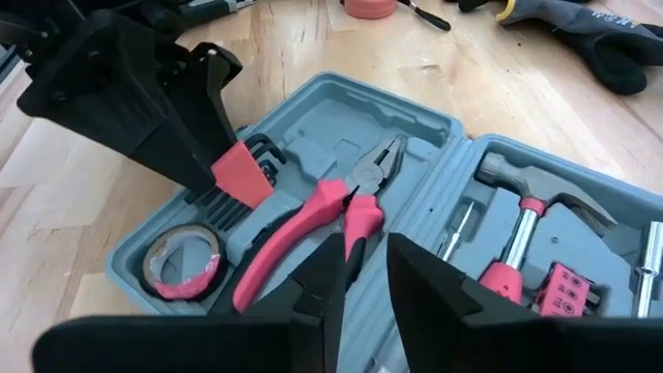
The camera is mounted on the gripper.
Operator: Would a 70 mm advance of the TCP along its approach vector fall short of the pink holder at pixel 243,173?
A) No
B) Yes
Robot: B
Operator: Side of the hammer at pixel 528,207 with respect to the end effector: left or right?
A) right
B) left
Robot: A
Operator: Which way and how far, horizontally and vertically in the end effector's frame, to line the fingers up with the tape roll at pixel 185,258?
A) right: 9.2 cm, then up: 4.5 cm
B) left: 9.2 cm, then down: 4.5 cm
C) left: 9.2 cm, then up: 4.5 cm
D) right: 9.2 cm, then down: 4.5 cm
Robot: B
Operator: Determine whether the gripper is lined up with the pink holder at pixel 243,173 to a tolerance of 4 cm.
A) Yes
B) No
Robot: B
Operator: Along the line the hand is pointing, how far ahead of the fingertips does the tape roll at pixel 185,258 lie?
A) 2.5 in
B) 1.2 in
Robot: A
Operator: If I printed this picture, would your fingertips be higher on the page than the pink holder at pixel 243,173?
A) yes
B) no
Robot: B
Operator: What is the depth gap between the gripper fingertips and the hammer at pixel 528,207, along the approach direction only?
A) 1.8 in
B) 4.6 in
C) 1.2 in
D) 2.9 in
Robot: D
